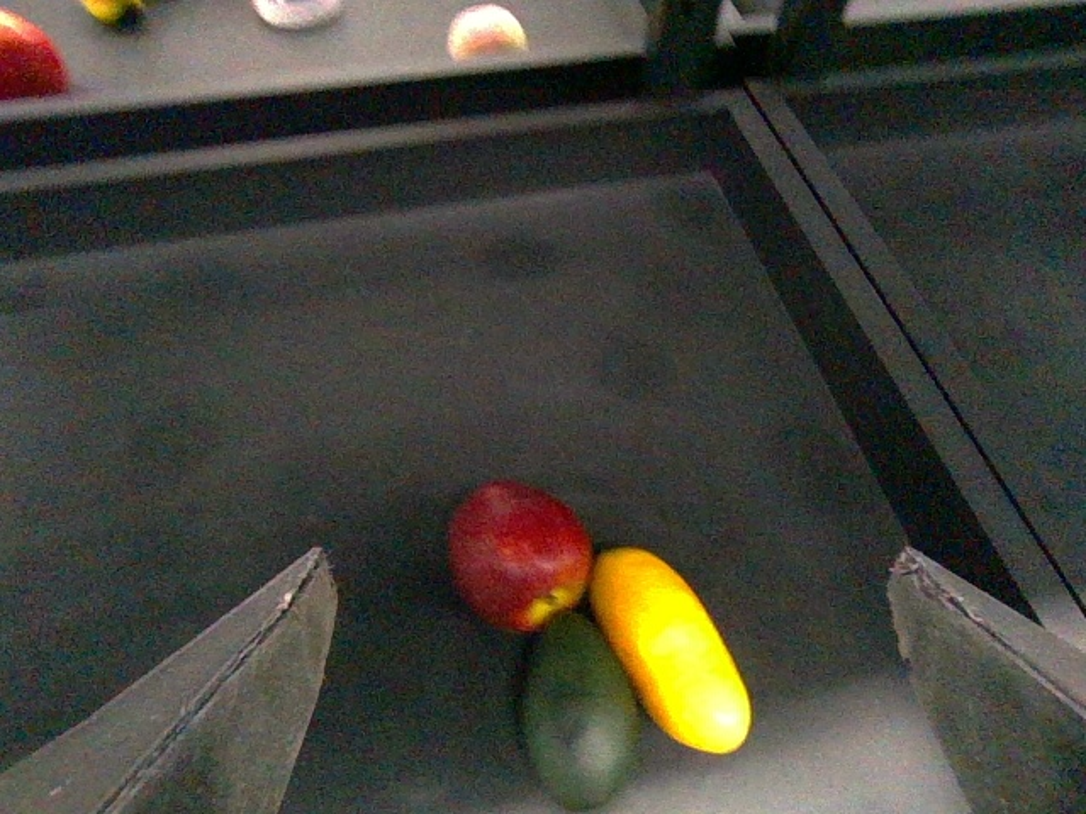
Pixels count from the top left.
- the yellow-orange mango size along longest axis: 11.9 centimeters
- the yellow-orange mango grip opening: 5.4 centimeters
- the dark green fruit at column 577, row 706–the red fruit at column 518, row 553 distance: 8.3 centimeters
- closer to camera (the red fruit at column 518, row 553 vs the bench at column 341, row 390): The red fruit
